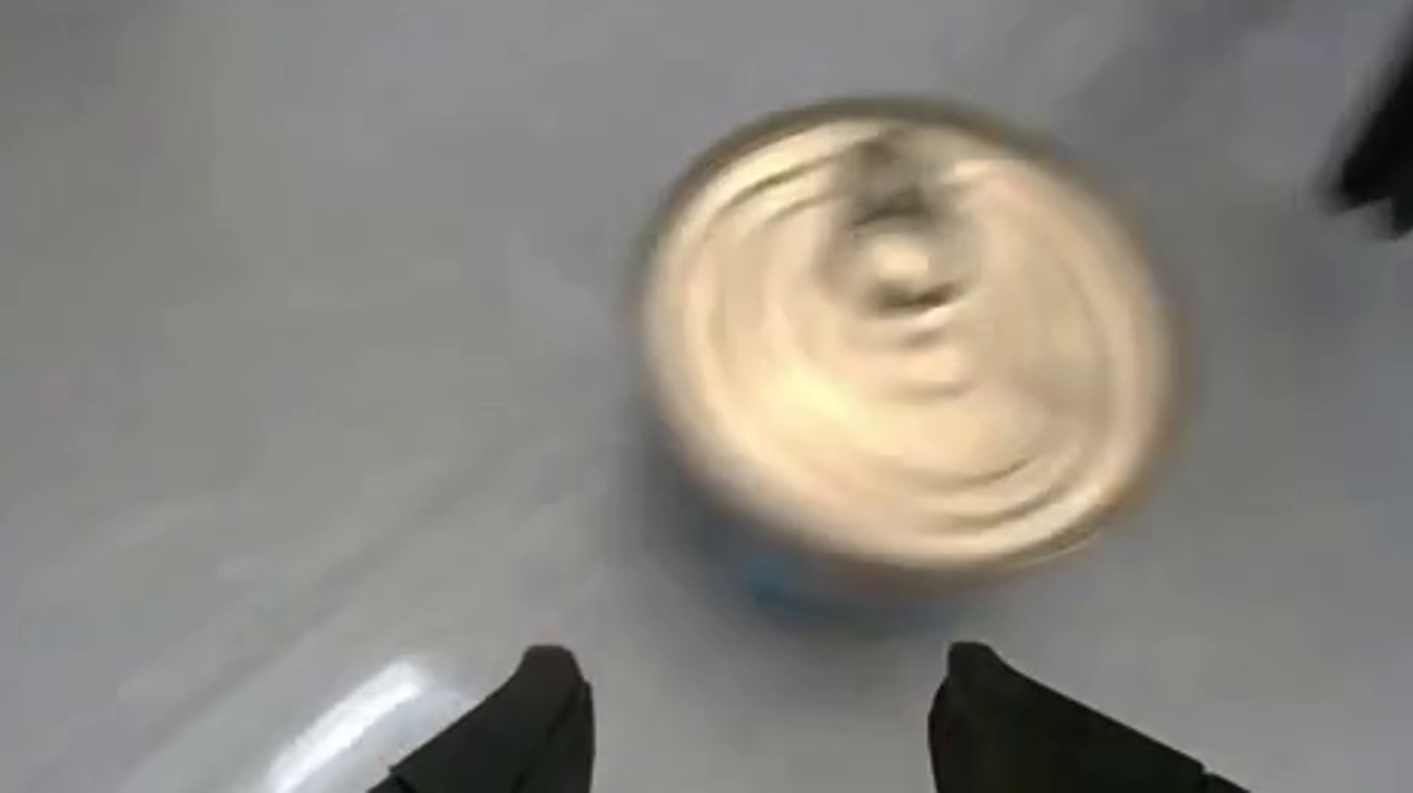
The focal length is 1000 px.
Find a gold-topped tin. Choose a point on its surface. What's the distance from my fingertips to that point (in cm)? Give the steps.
Where the fingertips would meet: at (759, 700), depth ~ 11.0 cm
Gold-topped tin: at (913, 336), depth ~ 15.5 cm
Forward = object depth - fingertip depth = 15.5 - 11.0 = 4.5 cm
Right of the fingertips ~ 2.8 cm
Down from the fingertips ~ -4.9 cm
Distance = sqrt(forward**2 + right**2 + down**2) = sqrt(4.5**2 + 2.8**2 + (-4.9)**2) = 7.2 cm
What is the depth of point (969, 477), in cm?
14.8
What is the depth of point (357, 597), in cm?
17.8
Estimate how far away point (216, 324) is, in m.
0.20
